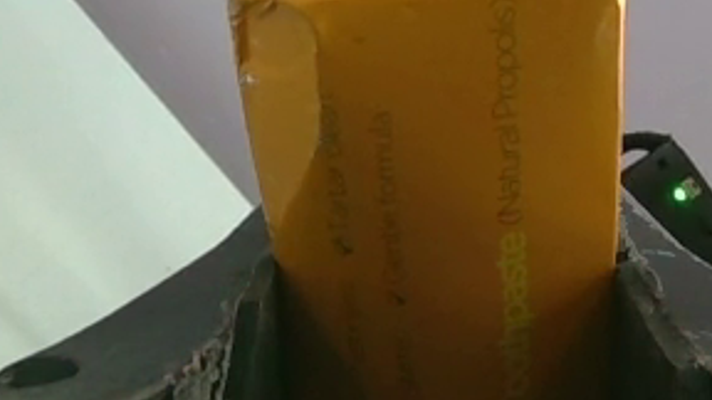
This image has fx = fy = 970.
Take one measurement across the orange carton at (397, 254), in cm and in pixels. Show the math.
Physical size: about 3.5 cm
Opposite edges: (275, 254), (614, 254)
Size in the image = 614 - 275 = 339 px
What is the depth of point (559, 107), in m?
0.09
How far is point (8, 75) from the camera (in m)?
0.66
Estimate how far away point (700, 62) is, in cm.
86.6
